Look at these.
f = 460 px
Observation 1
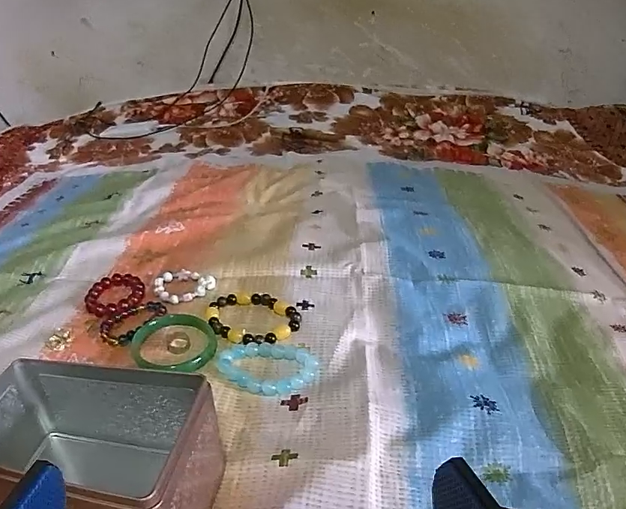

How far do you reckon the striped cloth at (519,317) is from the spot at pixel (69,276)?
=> About 49.3 cm.
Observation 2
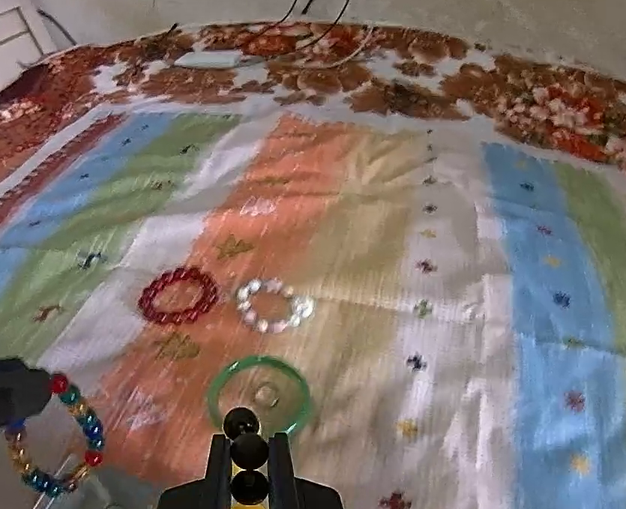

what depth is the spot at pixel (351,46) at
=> About 94.3 cm.
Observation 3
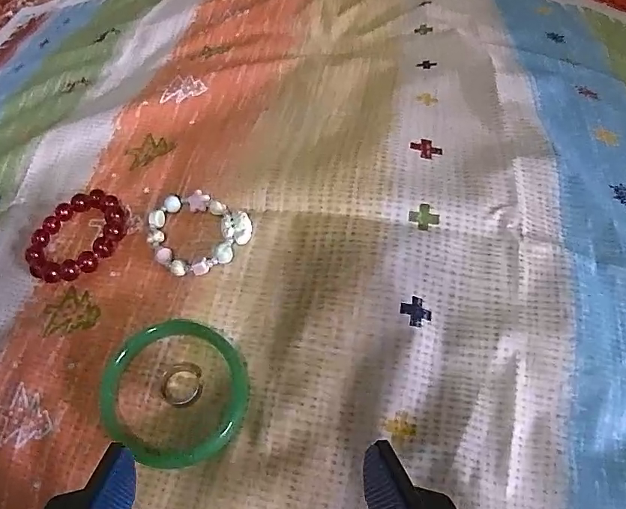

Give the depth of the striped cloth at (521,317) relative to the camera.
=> About 21.6 cm.
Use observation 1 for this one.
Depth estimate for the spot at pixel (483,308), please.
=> About 42.9 cm.
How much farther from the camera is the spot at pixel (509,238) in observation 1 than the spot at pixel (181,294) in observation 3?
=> 33.0 cm.
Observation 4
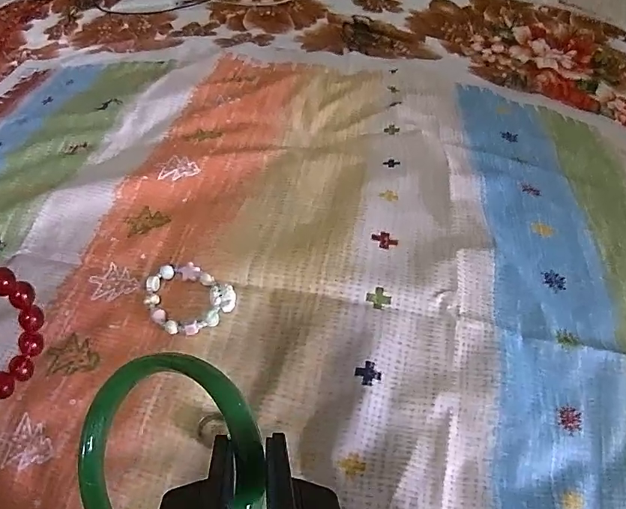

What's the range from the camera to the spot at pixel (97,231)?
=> About 35.8 cm.
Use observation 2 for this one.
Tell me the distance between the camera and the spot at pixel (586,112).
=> About 78.0 cm.
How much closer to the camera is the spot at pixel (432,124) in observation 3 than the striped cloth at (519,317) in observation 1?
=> 11.7 cm.
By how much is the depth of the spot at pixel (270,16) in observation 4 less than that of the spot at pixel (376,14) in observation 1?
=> 33.5 cm.
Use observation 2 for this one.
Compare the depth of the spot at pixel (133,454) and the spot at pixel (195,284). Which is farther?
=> The spot at pixel (195,284).
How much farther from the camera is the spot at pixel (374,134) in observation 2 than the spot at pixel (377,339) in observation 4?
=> 39.1 cm.
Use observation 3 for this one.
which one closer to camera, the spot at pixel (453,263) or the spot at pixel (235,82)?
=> The spot at pixel (453,263).
